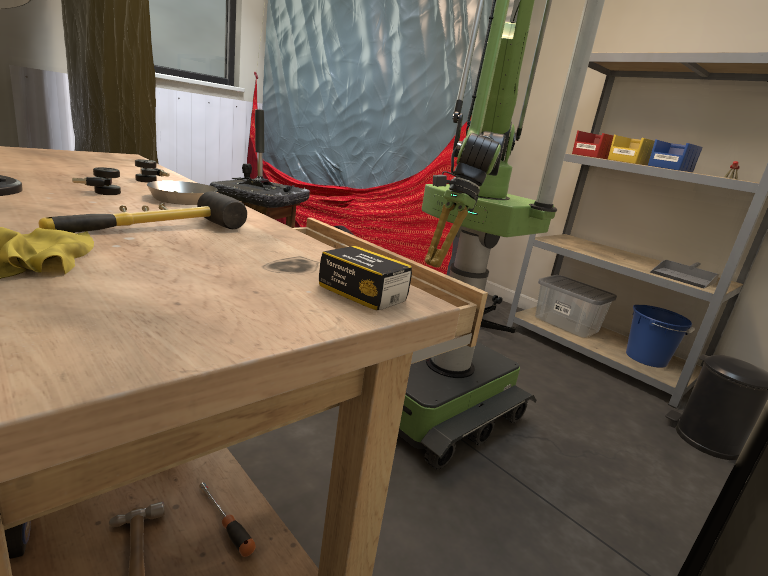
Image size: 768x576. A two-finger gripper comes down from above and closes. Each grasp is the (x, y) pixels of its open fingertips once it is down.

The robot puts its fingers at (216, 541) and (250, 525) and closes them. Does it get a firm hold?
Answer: Yes

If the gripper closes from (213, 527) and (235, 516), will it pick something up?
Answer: No

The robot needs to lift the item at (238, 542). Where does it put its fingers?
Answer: [[227, 553], [251, 532]]

